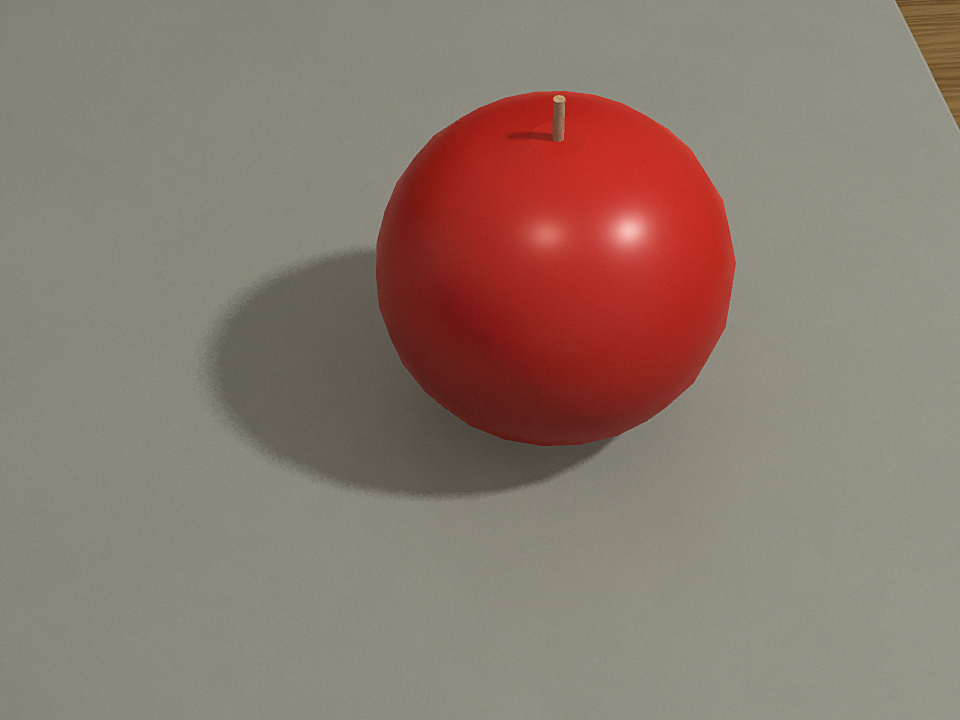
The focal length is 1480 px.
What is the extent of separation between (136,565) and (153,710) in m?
0.038

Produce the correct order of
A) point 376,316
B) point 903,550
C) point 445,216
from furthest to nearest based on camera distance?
1. point 376,316
2. point 903,550
3. point 445,216

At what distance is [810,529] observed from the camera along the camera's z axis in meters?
0.333

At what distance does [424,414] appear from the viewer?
1.177 ft

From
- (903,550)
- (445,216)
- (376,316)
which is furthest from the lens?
(376,316)

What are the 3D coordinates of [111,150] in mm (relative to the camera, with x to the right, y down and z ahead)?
(-107, -61, 430)

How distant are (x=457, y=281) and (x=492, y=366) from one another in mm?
19

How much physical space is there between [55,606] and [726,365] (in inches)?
6.66

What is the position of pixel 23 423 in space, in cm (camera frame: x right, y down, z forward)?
(-11.1, 1.5, 35.9)

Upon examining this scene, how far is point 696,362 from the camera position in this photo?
32.2cm

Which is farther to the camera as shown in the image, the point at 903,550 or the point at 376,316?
the point at 376,316

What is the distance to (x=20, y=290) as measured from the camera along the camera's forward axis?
391mm

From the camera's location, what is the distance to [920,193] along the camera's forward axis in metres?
0.412

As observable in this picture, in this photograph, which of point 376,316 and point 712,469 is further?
point 376,316

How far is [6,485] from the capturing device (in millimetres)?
345

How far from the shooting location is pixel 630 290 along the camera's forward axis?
0.986 ft

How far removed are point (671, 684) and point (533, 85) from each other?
0.209 m

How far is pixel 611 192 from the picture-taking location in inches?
11.93

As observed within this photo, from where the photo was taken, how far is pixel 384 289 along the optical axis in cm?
32.5

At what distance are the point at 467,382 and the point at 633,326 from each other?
38 mm

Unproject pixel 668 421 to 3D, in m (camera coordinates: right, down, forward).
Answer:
(0.045, 0.015, 0.356)

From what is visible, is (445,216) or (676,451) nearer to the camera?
(445,216)
